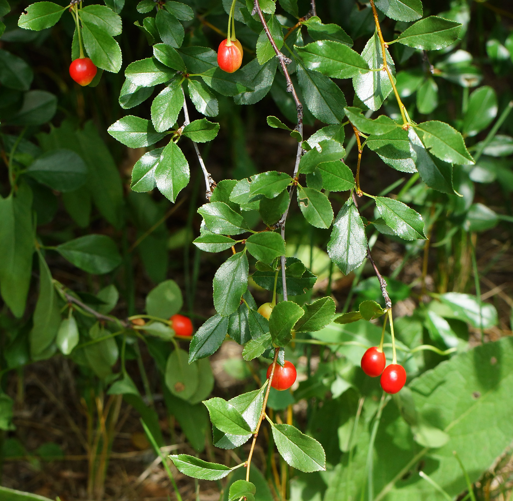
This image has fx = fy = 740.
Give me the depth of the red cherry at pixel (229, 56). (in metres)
0.273
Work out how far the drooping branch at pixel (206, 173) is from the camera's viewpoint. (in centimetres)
28.1
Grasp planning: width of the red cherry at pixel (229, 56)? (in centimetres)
0.9
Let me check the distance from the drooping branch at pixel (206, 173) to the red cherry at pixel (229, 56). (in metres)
0.044
